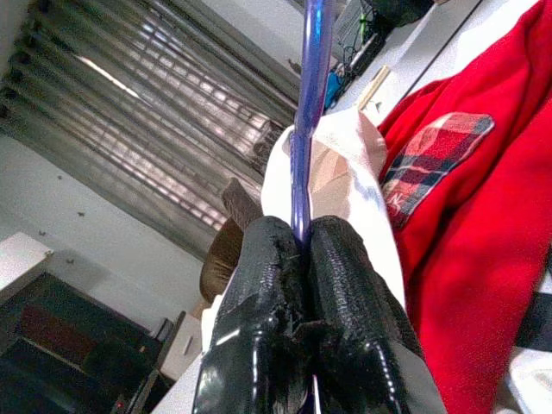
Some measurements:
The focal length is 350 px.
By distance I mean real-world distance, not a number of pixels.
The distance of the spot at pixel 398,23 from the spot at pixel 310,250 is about 1145 mm.
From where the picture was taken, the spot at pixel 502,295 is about 158 mm away.
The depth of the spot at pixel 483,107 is 228 mm.
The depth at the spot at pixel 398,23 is 1025 mm.
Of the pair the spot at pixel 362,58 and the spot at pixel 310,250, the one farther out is the spot at pixel 362,58.
